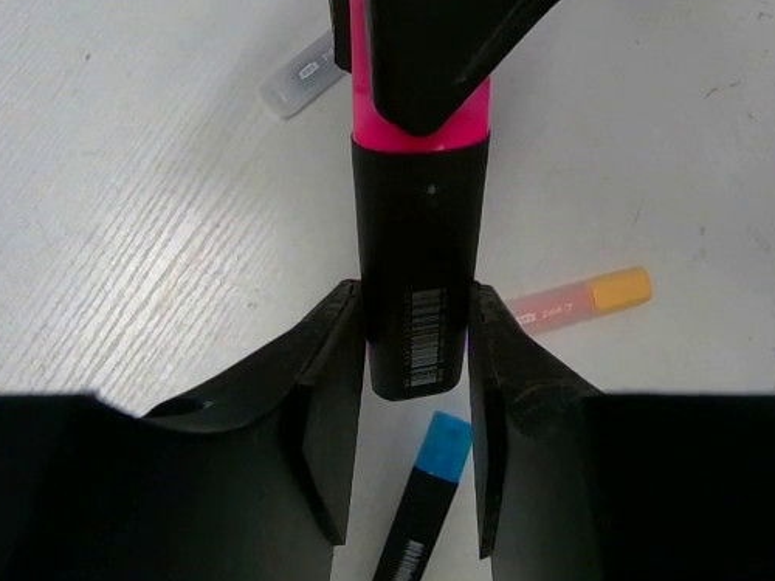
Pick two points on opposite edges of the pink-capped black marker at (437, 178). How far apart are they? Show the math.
Actual size: about 2.6 cm
Endpoints: (356, 180), (484, 178)
Size in pixels = sqrt((484 - 356)^2 + (180 - 178)^2) = 128 px
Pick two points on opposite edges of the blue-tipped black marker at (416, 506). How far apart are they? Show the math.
Actual size: about 2.5 cm
Endpoints: (400, 500), (443, 517)
Size in pixels = sqrt((443 - 400)^2 + (517 - 500)^2) = 46 px
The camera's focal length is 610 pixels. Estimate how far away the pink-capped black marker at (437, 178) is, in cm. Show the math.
Distance = focal length * actual size / size in pixels = 610 * 2.6 / 128 = 12.4 cm
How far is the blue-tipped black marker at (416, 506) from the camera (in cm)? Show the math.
Distance = focal length * actual size / size in pixels = 610 * 2.5 / 46 = 33.2 cm
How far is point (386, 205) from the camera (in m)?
0.122
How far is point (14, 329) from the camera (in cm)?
29.6
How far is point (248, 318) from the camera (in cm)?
32.8
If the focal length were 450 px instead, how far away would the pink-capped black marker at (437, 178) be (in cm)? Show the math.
Distance = focal length * actual size / size in pixels = 450 * 2.6 / 128 = 9.1 cm
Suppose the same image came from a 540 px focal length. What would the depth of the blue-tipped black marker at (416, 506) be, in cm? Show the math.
Distance = focal length * actual size / size in pixels = 540 * 2.5 / 46 = 29.3 cm
